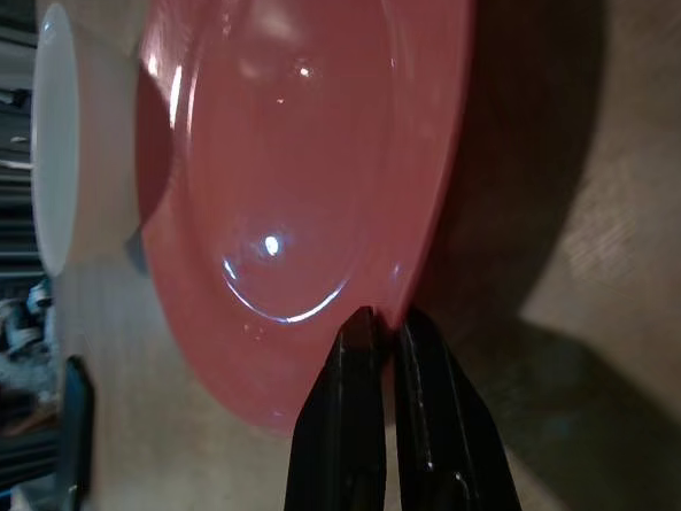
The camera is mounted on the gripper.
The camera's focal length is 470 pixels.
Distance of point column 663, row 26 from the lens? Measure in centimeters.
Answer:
About 7.7 cm.
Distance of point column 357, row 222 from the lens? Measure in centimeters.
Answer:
About 12.2 cm.
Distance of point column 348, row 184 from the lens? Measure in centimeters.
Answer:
About 12.6 cm.
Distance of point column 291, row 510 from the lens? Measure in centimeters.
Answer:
About 6.6 cm.
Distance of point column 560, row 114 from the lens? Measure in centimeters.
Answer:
About 8.8 cm.
